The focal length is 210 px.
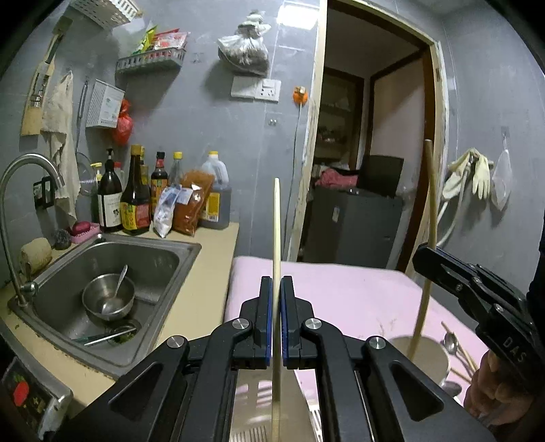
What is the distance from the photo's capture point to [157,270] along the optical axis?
50.4cm

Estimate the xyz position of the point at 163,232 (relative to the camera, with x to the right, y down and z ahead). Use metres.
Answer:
(-0.323, 0.008, 0.551)

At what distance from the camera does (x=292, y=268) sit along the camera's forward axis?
473 mm

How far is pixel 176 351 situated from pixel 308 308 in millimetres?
61

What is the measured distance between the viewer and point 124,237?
0.503 metres

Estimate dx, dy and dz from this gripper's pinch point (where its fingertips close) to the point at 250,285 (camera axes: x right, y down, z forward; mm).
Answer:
(-46, 74, 267)

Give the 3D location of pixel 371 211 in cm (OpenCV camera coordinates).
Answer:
(61.5, -11.1, 121.0)

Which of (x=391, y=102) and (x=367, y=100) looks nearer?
(x=391, y=102)

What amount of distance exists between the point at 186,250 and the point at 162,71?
2.275ft

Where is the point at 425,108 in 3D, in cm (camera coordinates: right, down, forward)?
(86.0, -68.3, 79.9)

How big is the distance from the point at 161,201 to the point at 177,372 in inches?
24.04

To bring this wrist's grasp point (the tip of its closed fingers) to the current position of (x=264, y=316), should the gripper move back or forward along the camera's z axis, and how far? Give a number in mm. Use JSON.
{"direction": "back", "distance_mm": 47}

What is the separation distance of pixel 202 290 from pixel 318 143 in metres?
1.949

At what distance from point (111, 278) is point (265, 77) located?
32.75 inches

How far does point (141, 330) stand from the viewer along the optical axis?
0.231m

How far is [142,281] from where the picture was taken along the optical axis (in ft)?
1.665

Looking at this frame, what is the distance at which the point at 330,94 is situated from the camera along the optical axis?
1.780 meters

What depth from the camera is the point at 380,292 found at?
1.363 ft

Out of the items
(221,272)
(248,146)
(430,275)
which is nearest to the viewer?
(430,275)

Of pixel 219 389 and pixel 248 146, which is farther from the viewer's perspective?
pixel 248 146

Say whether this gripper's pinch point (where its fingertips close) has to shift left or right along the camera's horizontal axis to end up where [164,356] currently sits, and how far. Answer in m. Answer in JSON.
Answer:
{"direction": "left", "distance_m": 0.039}

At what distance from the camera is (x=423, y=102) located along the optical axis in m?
0.946

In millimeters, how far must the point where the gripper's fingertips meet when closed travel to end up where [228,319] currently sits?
215

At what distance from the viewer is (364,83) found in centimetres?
165.1

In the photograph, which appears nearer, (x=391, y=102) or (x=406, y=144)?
(x=406, y=144)

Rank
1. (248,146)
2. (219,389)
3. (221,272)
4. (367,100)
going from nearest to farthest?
(219,389), (221,272), (248,146), (367,100)

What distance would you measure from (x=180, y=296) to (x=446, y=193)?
108.5 centimetres
